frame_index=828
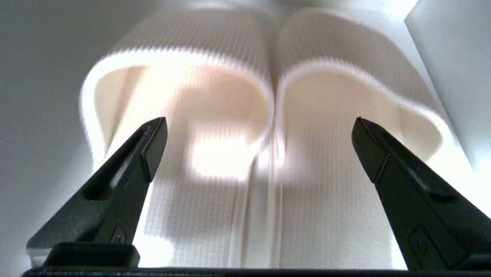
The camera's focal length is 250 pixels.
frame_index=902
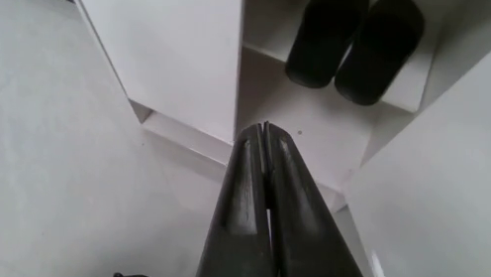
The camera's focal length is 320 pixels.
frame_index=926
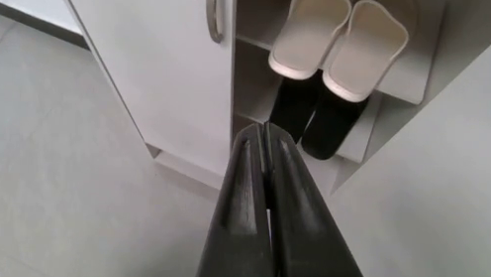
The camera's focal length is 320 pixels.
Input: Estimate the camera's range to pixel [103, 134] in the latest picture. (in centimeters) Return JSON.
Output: {"value_cm": 105.5}
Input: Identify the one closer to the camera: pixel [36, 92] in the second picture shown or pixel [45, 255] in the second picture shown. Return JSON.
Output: {"value": "pixel [45, 255] in the second picture shown"}
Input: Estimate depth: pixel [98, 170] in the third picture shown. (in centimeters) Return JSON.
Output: {"value_cm": 100.2}
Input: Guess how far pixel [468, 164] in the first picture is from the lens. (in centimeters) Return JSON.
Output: {"value_cm": 21.6}
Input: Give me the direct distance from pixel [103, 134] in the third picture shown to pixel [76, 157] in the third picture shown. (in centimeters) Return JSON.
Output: {"value_cm": 10.9}
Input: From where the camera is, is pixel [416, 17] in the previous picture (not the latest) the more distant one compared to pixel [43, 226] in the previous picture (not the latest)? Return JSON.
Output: {"value": false}
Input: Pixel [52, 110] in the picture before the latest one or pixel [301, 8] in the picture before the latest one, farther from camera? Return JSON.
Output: {"value": "pixel [52, 110] in the picture before the latest one"}
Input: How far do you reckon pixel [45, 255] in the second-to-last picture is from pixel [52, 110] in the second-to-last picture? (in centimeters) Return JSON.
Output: {"value_cm": 38.0}
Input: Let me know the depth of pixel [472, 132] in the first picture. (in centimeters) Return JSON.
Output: {"value_cm": 21.8}
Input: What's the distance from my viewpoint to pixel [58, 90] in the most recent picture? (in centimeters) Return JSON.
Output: {"value_cm": 112.2}
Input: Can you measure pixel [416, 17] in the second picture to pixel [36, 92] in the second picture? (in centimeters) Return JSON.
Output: {"value_cm": 93.3}
